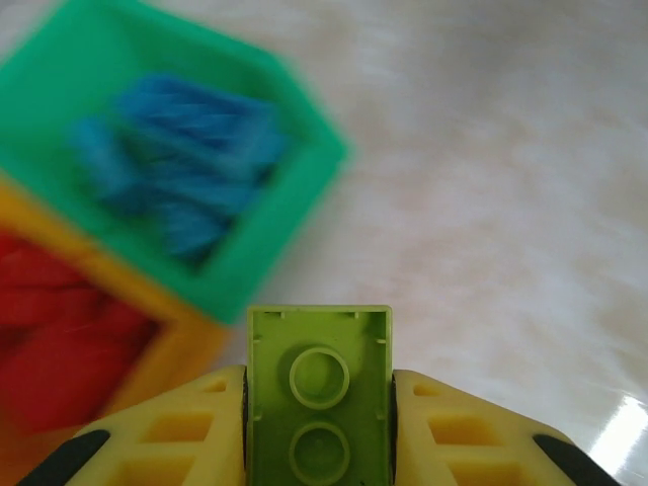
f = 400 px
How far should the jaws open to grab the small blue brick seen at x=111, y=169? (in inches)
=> Around 1.0 inches.
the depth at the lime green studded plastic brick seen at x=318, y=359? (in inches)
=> Around 3.3 inches.
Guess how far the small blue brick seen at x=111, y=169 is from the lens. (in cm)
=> Around 23.4 centimetres.
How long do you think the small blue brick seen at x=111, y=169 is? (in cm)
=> Around 6.9 centimetres.
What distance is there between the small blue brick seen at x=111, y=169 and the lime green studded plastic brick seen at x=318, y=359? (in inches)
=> Around 8.1 inches.
